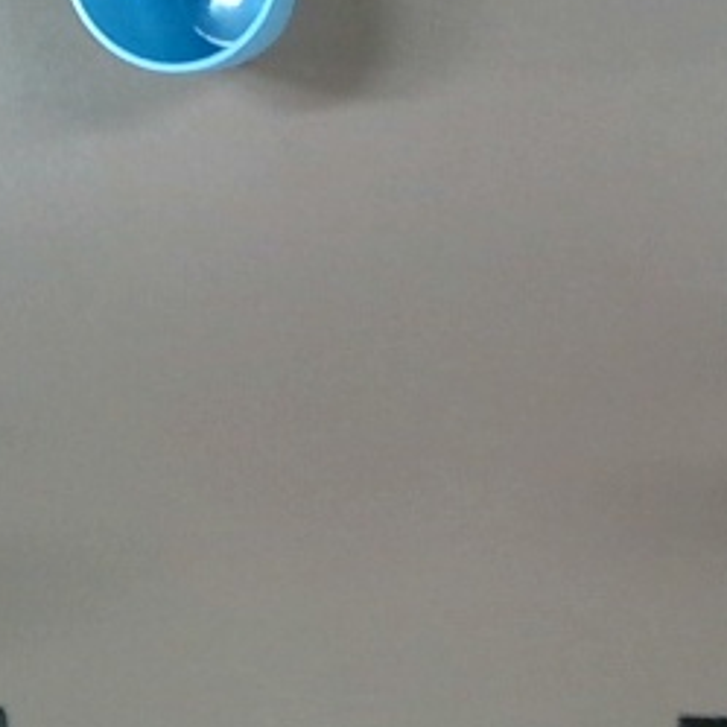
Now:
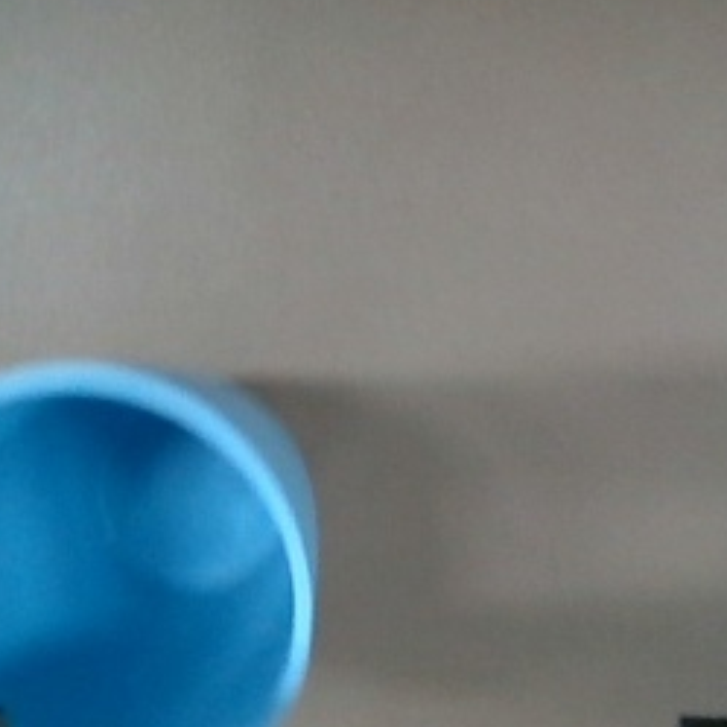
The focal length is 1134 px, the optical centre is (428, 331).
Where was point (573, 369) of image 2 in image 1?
out of view
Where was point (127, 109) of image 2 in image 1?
out of view
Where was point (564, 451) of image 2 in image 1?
out of view
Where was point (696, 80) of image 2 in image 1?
out of view
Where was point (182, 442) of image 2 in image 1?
out of view
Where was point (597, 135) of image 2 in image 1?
out of view
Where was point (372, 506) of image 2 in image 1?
out of view
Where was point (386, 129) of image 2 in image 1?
out of view
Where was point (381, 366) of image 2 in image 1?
out of view
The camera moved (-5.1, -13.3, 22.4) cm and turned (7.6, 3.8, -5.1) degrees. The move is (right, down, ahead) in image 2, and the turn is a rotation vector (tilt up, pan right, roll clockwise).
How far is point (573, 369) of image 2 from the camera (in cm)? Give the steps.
Match in image 1: out of view, so can't triangulate
Depth by eye: about 29.0 cm
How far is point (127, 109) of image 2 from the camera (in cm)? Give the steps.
Match in image 1: out of view, so can't triangulate
Depth by eye: about 28.4 cm
